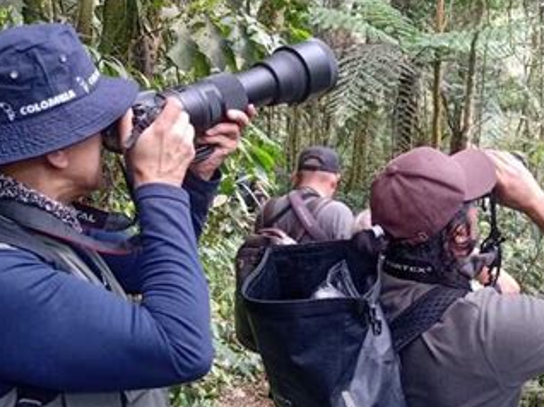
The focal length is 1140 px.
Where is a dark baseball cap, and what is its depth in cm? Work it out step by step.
Location: (428, 190)
Endpoints: (372, 218), (491, 161)
Size in the image = √((491 − 372)² + (218 − 161)²) = 132 px
True size ≈ 25.1 cm
Depth = focal length × true size / size in the image = 1140 × 25.1 / 132 = 216.8 cm
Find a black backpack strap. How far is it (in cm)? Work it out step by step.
Location: (423, 315)
Endpoints: (392, 341), (454, 288)
Size in the image = √((454 − 392)² + (341 − 288)²) = 82 px
True size ≈ 15.2 cm
Depth = focal length × true size / size in the image = 1140 × 15.2 / 82 = 211.3 cm
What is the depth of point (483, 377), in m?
2.097
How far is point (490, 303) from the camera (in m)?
2.104
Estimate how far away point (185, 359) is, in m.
1.893
